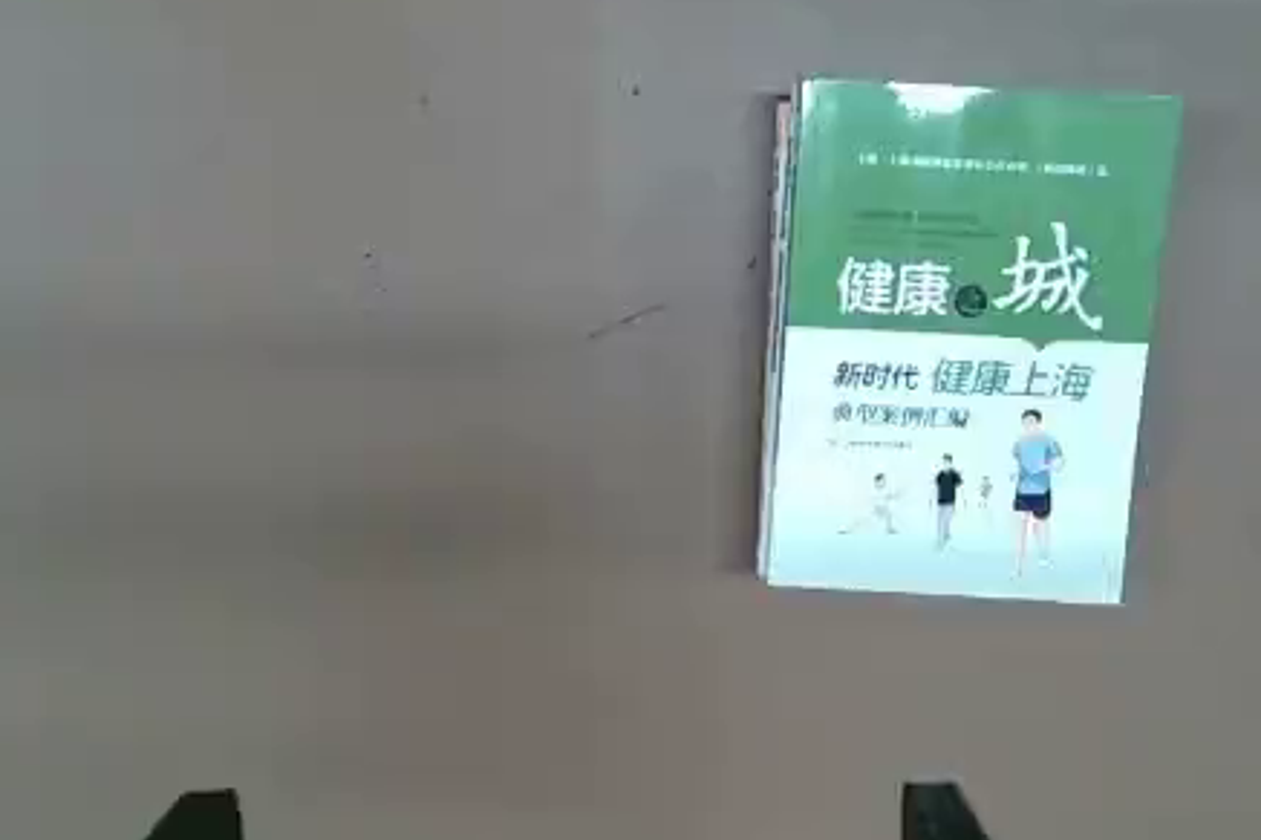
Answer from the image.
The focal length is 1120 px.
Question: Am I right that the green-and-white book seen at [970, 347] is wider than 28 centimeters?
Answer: Nope.

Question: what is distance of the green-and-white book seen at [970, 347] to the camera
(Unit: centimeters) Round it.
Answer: Estimated at 52 centimeters.

